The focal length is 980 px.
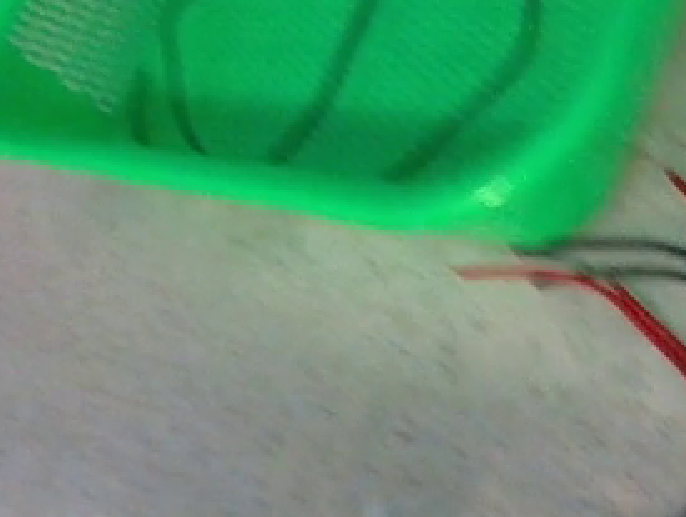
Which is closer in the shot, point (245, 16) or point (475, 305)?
point (475, 305)

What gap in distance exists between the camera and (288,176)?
0.339m

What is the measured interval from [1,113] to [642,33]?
33.8 centimetres

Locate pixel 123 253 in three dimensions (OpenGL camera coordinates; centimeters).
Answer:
(-11.9, 0.3, -52.8)

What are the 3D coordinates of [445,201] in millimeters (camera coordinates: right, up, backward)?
(31, 17, -297)

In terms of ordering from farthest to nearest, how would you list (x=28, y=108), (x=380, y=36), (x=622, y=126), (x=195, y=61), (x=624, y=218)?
(x=195, y=61)
(x=28, y=108)
(x=380, y=36)
(x=624, y=218)
(x=622, y=126)

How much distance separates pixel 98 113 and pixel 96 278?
98mm

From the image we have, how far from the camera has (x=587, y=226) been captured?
0.378m

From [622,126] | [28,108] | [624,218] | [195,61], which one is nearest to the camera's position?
[622,126]

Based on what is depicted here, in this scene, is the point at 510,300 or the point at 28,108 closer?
the point at 510,300

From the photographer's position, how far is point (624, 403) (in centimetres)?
34.0

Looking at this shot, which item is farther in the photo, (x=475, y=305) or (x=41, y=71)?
(x=41, y=71)

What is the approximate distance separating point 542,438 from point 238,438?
141 millimetres

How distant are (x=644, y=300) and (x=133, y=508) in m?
0.244

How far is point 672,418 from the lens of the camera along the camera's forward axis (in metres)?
0.329

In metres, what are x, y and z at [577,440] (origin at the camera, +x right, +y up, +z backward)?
(0.083, -0.064, -0.343)

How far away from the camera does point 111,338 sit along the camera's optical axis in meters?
0.502

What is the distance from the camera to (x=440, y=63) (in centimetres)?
45.2

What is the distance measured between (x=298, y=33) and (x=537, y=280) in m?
0.212

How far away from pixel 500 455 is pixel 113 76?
1.094 feet

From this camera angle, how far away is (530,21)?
434 millimetres

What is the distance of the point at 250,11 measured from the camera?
549 millimetres

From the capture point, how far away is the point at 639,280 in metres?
0.357
